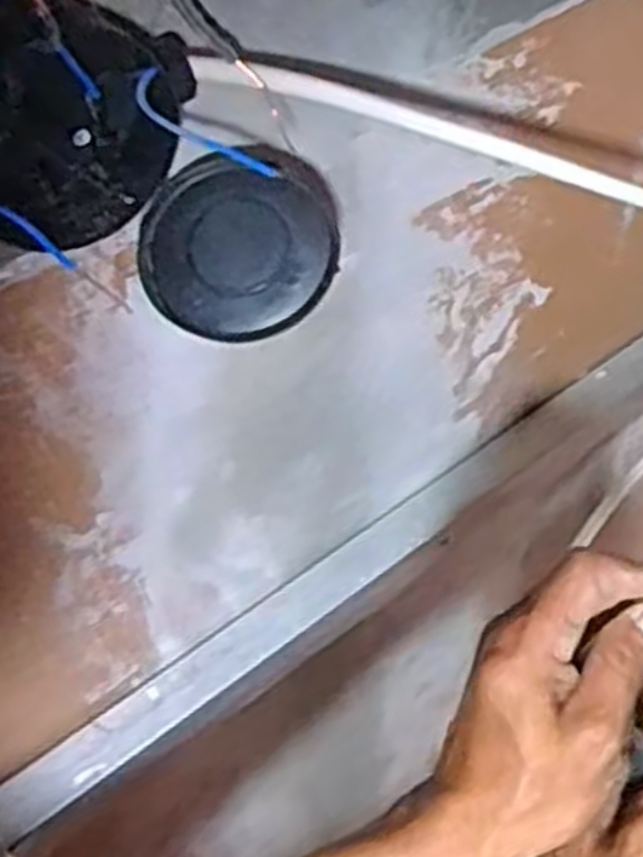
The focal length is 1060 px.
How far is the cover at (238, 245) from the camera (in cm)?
45.4
